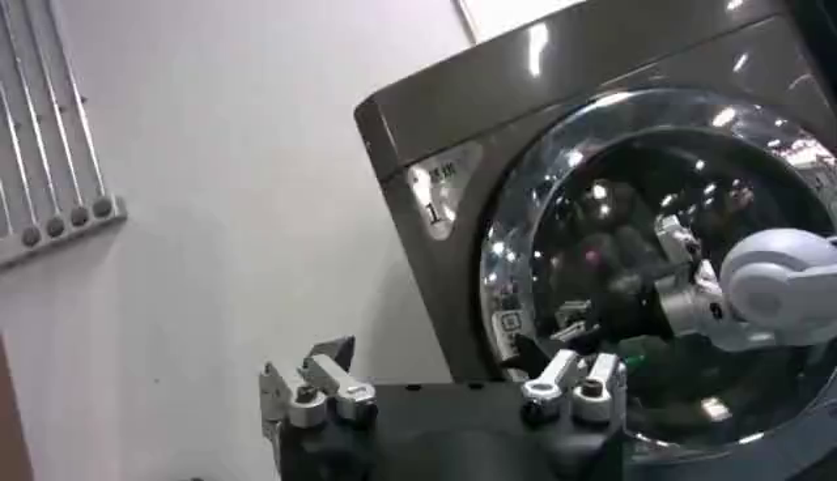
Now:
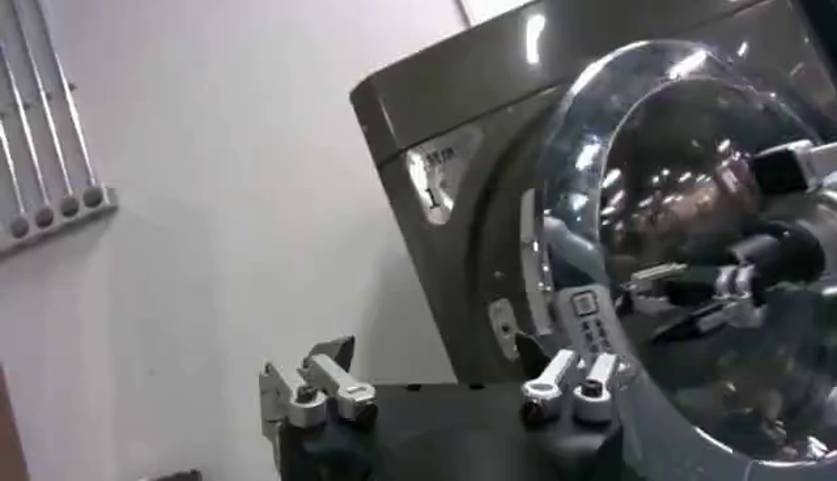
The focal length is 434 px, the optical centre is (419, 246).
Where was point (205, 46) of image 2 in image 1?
[214, 59]
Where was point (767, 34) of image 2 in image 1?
[765, 51]
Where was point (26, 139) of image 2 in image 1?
[39, 150]
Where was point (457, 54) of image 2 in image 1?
[459, 72]
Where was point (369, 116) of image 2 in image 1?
[372, 133]
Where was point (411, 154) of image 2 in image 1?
[413, 170]
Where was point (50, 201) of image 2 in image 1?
[61, 212]
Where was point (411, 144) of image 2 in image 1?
[413, 160]
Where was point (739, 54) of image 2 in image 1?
[735, 70]
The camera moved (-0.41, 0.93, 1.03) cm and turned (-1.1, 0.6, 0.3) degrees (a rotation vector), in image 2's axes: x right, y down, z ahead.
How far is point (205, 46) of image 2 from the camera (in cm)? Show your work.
Match in image 1: (214, 59)
Lens distortion: small
With the camera's turn undone = (214, 59) rotated by (1.1, -0.6, -0.3) degrees = (206, 49)
Disparity in y = 49 - 46 = 3 px, too small to triangulate
Depth ≈ 155.5 cm
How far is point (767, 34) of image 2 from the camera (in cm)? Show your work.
Match in image 1: (765, 51)
Lens distortion: small
With the camera's turn undone = (765, 51) rotated by (1.1, -0.6, -0.3) degrees = (760, 41)
Disparity in x = 760 - 767 = -7 px, too small to triangulate
Depth ≈ 63.6 cm
